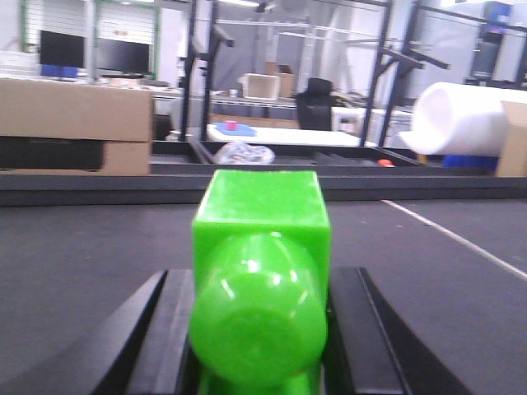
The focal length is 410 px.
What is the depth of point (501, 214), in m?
1.263
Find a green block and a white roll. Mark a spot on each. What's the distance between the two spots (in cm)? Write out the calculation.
Green block: at (262, 223), depth ≈ 10.2 cm
White roll: at (461, 119), depth ≈ 170.3 cm
Difference across the image ≈ 89.3 cm
Depth difference = 170.3 - 10.2 = 160.1 cm
Straight-line distance = √(difference across the image² + depth difference²) = √(89.3² + 160.1²) = 183.3 cm
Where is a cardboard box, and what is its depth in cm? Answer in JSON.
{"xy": [75, 123], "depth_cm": 88.1}
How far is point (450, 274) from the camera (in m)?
0.840
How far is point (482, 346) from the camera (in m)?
0.621
